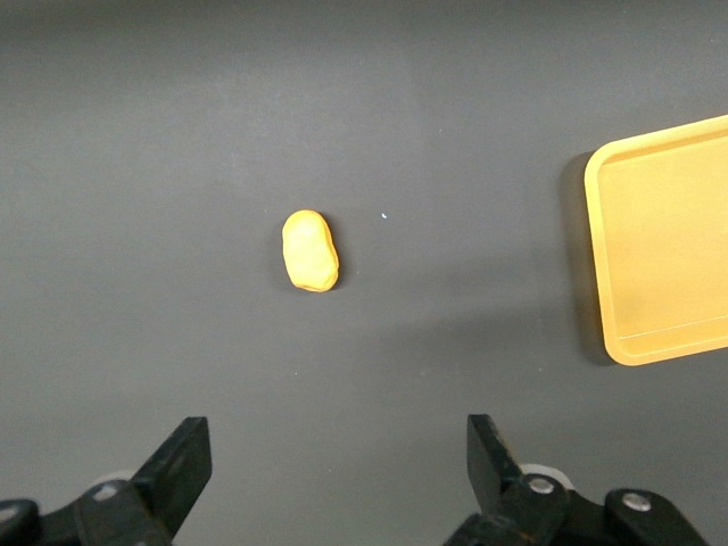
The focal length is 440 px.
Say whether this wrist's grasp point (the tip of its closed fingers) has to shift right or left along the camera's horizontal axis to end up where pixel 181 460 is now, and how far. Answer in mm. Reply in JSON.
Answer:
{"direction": "left", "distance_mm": 44}

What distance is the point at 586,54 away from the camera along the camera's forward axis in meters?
0.47

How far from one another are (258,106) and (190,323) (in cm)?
27.0

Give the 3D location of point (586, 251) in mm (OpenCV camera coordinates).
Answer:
(259, -31, 519)

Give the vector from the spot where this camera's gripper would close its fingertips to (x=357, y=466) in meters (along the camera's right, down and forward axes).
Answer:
(-0.003, 0.187, 0.416)

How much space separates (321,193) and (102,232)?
26.4 cm

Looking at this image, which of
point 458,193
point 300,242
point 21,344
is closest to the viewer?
point 300,242

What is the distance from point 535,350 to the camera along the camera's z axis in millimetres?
545

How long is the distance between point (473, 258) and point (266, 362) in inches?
11.17

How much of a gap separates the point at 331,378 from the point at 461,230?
0.24m

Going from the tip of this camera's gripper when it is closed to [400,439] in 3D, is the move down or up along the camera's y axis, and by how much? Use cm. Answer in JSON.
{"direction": "down", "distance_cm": 14.8}

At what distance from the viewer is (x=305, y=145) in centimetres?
49.6

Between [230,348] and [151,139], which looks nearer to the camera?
[151,139]

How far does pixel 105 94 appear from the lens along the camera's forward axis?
1.595 ft

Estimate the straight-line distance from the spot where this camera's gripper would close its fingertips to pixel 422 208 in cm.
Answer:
38.1

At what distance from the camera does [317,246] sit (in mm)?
475

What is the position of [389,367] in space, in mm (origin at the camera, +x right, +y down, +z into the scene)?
(28, 113, 551)

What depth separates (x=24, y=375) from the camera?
0.56 metres

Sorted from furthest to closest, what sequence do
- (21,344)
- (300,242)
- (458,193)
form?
(21,344), (458,193), (300,242)

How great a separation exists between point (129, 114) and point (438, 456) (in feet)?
1.83

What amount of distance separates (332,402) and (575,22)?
516 mm

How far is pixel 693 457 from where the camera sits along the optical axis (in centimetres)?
57.4

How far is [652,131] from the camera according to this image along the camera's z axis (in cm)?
49.0

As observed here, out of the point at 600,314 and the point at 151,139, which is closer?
the point at 151,139

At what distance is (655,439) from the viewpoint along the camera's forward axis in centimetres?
56.9

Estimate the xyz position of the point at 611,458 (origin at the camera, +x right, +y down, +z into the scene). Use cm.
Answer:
(32.1, 23.8, 57.5)

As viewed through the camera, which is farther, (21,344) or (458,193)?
(21,344)
